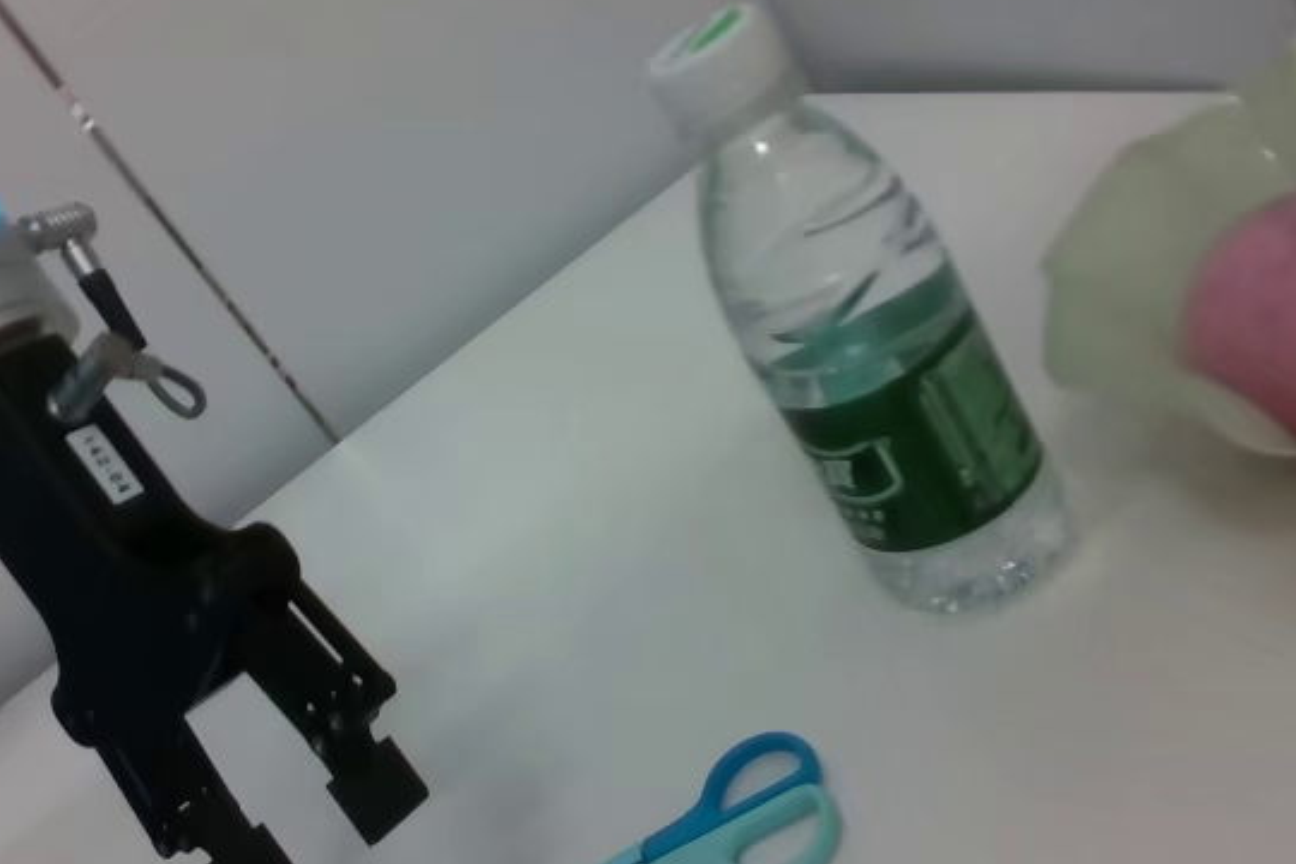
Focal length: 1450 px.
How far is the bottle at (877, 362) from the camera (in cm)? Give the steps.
True size ≈ 17.8 cm
Opposite edges: (698, 26), (1003, 598)
Size in the image = √((1003 - 698)² + (598 - 26)²) = 648 px
Depth = focal length · true size / size in the image = 1450 · 17.8 / 648 = 39.8 cm
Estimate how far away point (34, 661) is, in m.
0.817
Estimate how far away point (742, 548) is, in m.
0.509
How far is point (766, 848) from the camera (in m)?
0.386
